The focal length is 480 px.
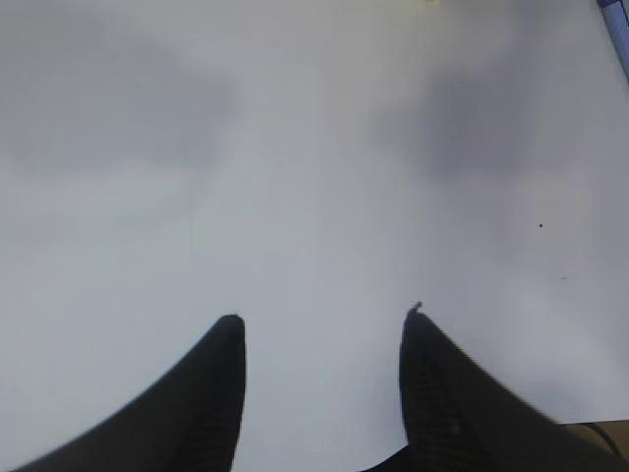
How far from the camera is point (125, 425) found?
0.073m

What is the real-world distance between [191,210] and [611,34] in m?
0.283

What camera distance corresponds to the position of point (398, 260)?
0.302m

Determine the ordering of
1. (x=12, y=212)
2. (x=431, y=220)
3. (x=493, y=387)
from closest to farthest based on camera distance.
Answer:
(x=493, y=387), (x=12, y=212), (x=431, y=220)

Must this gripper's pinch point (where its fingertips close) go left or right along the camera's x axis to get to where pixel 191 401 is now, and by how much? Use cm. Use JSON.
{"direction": "left", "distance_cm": 2.2}

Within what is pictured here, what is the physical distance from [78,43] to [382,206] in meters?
0.191

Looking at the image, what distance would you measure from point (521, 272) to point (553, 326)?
45 millimetres

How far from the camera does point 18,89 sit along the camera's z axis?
0.257 metres

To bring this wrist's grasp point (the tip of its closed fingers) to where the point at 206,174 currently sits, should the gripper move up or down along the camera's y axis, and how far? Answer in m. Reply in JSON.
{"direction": "up", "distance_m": 0.058}

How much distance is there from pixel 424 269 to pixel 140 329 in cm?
17.5

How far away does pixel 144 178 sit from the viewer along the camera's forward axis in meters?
0.272

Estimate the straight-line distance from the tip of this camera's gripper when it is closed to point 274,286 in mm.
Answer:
173

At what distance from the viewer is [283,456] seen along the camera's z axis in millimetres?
304

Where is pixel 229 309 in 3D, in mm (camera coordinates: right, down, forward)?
(-51, 53, 288)

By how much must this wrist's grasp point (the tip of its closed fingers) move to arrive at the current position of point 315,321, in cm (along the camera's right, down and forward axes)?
(-0.1, 3.1, 17.7)

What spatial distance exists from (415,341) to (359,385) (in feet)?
0.721

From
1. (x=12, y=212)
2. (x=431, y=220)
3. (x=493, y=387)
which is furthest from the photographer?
(x=431, y=220)

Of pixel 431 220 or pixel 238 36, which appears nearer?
pixel 238 36

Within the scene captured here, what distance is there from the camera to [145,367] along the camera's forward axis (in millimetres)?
284

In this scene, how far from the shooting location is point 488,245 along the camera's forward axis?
0.311 meters

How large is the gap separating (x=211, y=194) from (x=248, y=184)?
0.022 m

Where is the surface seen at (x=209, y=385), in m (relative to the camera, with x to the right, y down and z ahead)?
(-0.019, 0.030, 0.087)

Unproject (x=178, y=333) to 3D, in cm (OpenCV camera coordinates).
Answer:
(-8.0, 6.7, 28.5)

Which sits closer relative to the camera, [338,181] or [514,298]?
[338,181]

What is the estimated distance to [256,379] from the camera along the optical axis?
0.969 ft

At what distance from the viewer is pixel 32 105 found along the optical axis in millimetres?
259
